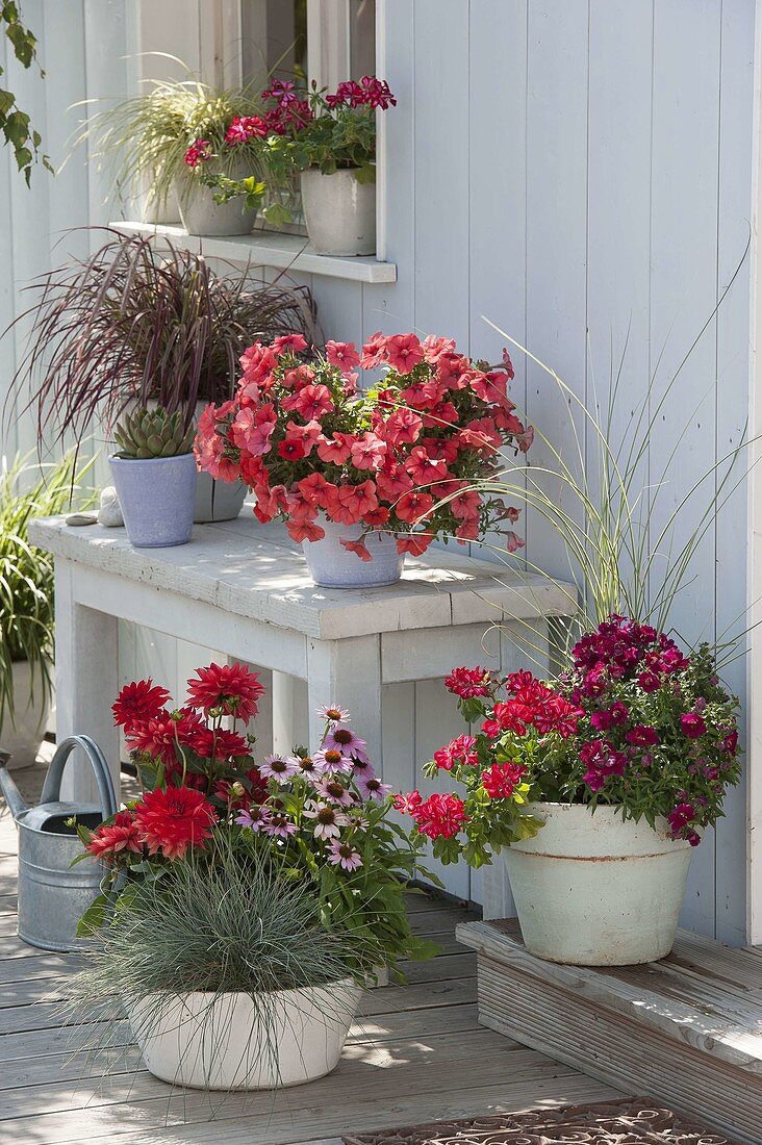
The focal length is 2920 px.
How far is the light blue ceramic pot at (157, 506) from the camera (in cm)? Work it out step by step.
Edge pixels: (153, 458), (153, 548)
True span: about 18.2 cm
Span in the image = 548 - 458 = 90 px
Depth = focal length * true span / span in the image = 2920 * 18.2 / 90 = 590.5 cm
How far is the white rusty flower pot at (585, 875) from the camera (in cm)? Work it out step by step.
Edge pixels: (503, 861), (690, 861)
True span: about 29.4 cm
Span in the image = 690 - 503 = 187 px
Depth = focal length * true span / span in the image = 2920 * 29.4 / 187 = 459.1 cm
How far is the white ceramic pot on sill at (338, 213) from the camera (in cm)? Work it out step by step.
Edge pixels: (340, 170), (340, 257)
True span: about 19.1 cm
Span in the image = 257 - 170 = 87 px
Depth = focal length * true span / span in the image = 2920 * 19.1 / 87 = 641.1 cm
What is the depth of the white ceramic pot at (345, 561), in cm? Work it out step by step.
Edge pixels: (302, 549), (403, 567)
True span: about 18.4 cm
Span in the image = sqrt((403 - 302)^2 + (567 - 549)^2) = 103 px
Depth = focal length * true span / span in the image = 2920 * 18.4 / 103 = 521.6 cm
